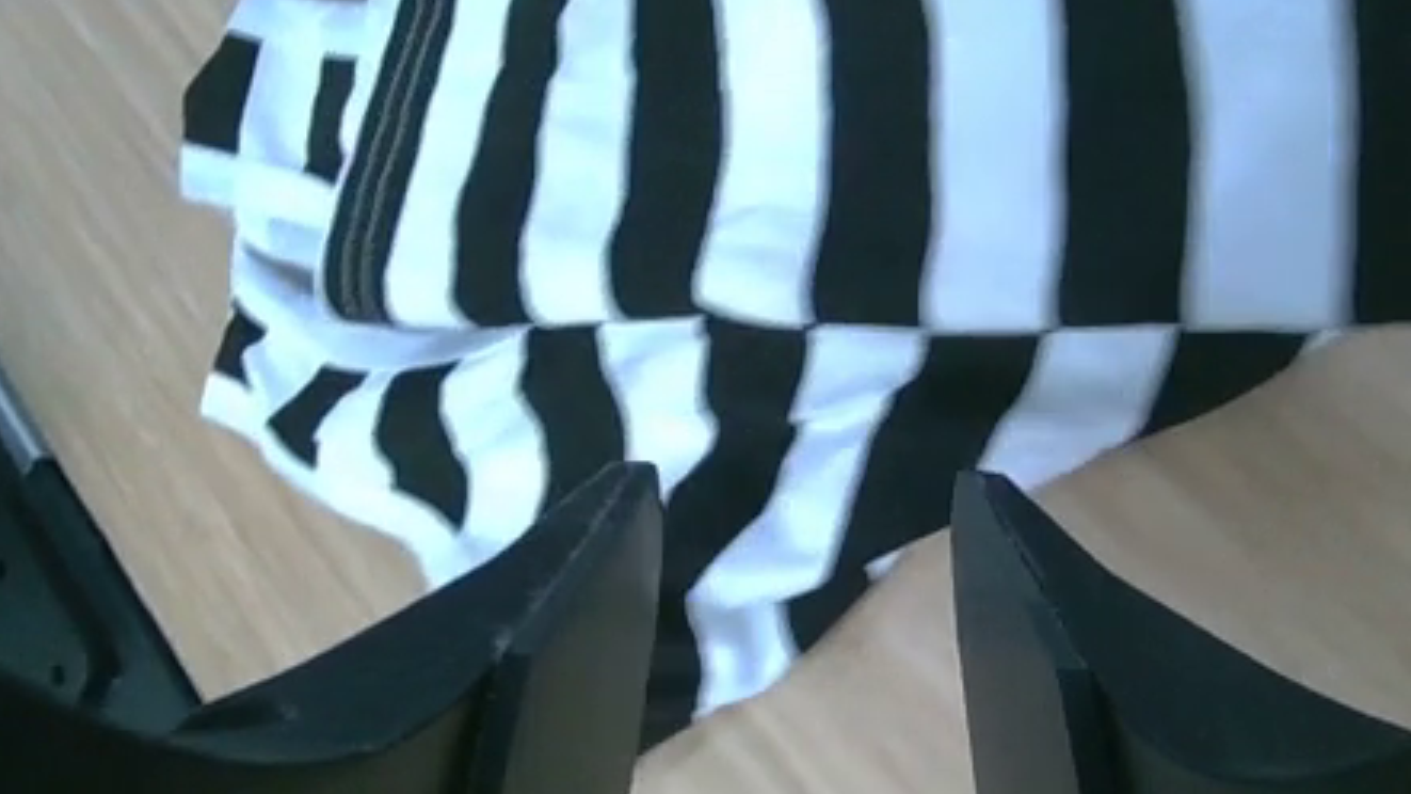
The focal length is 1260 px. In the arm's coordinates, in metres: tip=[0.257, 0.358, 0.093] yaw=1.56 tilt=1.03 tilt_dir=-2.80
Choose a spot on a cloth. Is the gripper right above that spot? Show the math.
Cloth: at (884, 72)
Where the gripper would land: (1026, 472)
Error right in the picture: about -0.006 m
Error up in the picture: about 0.060 m
Picture right, in the arm's axes = (cos(yaw), sin(yaw)) = (cos(1.56), sin(1.56)) = (0.011, 1.000)
Picture up, in the arm's axes = (-sin(yaw), cos(yaw)) = (-1.000, 0.011)
Move = error right * picture right + error up * picture up = -0.006 * (0.011, 1.000) + 0.060 * (-1.000, 0.011) = (-0.060, -0.005) m
Goal = tip + move = (0.257, 0.358) + (-0.060, -0.005) = (0.197, 0.353) m
Distance to move = sqrt((-0.060)^2 + (-0.005)^2) = 0.060 m
Lined up (within 0.02 m)? 0.060 >= 0.02, so no
